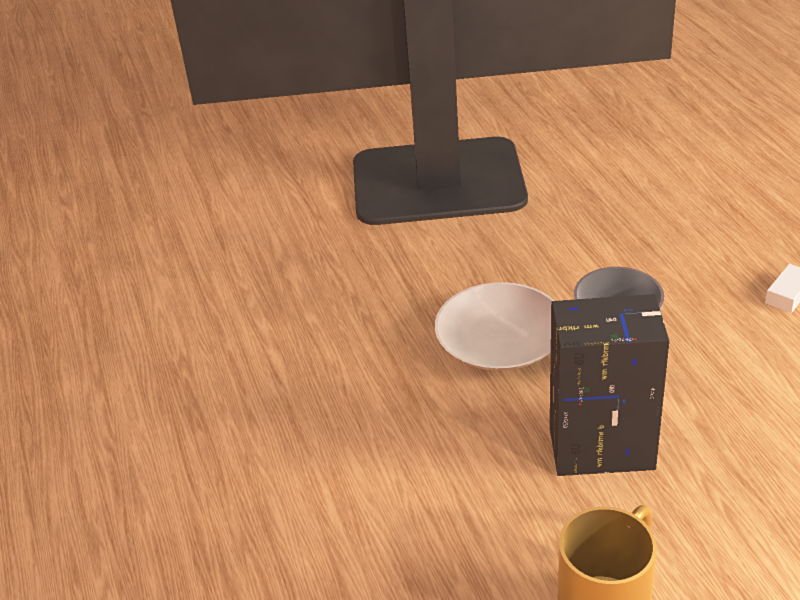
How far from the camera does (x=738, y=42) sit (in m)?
1.722

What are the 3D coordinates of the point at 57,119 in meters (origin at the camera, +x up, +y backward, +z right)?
(0.270, -1.694, -0.512)

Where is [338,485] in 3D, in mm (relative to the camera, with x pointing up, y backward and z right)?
(-180, -1098, -60)

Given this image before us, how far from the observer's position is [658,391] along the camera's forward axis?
1.016 m

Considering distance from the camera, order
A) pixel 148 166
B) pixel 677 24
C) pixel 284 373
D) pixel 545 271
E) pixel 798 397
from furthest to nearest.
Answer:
pixel 677 24
pixel 148 166
pixel 545 271
pixel 284 373
pixel 798 397

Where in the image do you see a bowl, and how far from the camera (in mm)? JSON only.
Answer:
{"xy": [496, 326], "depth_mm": 1254}

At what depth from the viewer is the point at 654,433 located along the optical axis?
1050 millimetres

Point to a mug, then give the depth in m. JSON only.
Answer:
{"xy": [607, 555], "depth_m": 0.970}

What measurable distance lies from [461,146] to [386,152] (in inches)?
4.01

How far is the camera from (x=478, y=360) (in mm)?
1213

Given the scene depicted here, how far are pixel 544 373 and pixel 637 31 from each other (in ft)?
1.494

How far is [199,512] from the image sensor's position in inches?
42.72

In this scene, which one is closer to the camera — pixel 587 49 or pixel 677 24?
pixel 587 49

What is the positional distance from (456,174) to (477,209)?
0.198ft

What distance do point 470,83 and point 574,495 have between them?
0.802 meters

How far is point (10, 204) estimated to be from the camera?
1525 mm

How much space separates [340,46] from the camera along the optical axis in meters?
1.354

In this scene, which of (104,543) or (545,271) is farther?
(545,271)

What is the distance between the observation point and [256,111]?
1.669 m
